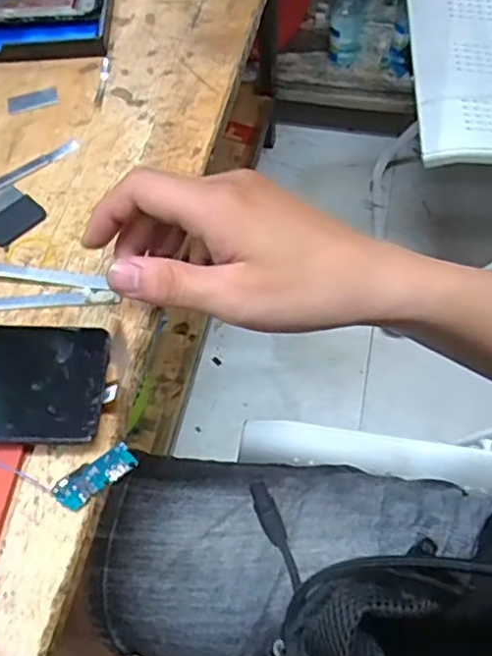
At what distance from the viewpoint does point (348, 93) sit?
1.407 metres

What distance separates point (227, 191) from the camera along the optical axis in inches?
12.25

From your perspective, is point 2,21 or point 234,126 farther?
point 234,126

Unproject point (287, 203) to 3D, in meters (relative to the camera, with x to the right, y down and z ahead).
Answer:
(0.020, -0.060, 0.321)

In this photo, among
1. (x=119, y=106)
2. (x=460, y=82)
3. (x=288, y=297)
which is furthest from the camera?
(x=460, y=82)

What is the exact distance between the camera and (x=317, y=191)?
1432 mm

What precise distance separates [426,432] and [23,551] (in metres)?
0.897

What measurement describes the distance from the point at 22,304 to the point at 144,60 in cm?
23.7

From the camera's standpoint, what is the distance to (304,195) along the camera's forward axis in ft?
4.692

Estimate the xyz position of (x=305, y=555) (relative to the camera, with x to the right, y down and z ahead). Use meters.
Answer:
(0.041, 0.156, 0.446)

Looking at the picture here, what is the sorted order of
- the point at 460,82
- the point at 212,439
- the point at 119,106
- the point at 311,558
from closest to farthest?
1. the point at 311,558
2. the point at 119,106
3. the point at 460,82
4. the point at 212,439

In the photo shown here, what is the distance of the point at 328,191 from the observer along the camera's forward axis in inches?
56.27

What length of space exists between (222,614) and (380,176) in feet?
3.847

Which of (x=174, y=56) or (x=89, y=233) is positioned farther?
(x=174, y=56)

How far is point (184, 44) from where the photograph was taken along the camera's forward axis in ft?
1.724

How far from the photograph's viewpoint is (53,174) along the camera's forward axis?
455mm

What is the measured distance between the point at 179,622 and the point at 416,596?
9.19 inches

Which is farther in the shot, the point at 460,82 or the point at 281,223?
the point at 460,82

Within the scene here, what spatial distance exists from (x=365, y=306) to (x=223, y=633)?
0.278 metres

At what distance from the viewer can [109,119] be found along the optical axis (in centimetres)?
48.5

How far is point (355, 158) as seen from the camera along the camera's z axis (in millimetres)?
1519

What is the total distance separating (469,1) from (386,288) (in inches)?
36.06

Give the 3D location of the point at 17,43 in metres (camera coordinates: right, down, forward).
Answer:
(-0.180, -0.223, 0.513)
